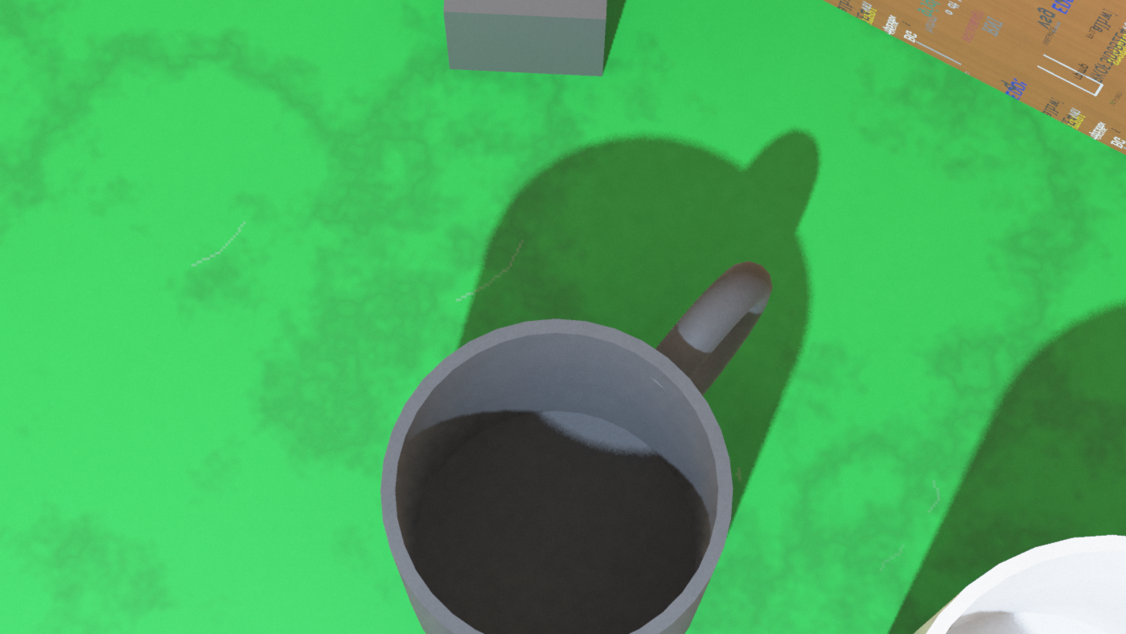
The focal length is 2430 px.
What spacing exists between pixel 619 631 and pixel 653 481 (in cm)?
3.6

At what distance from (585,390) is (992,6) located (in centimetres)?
13.0

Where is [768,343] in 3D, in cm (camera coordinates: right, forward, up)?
(5.0, 58.5, -0.6)

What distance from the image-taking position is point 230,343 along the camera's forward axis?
1.915 feet

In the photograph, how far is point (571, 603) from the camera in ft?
1.851

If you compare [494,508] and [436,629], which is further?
[494,508]

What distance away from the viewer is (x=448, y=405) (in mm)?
526

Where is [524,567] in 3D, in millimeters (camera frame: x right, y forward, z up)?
(-9, 566, -58)

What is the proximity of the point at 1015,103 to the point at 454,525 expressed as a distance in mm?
174

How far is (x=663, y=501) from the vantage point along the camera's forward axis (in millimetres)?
571

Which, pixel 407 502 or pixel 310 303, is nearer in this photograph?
pixel 407 502

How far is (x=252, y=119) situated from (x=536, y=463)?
112 mm

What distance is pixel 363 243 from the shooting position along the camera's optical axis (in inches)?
23.24

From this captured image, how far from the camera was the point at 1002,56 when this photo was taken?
58.2cm

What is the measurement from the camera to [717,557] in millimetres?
492

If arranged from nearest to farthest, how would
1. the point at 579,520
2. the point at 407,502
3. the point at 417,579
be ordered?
the point at 417,579 → the point at 407,502 → the point at 579,520

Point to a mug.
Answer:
(569, 474)

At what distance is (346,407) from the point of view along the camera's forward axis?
0.580 meters
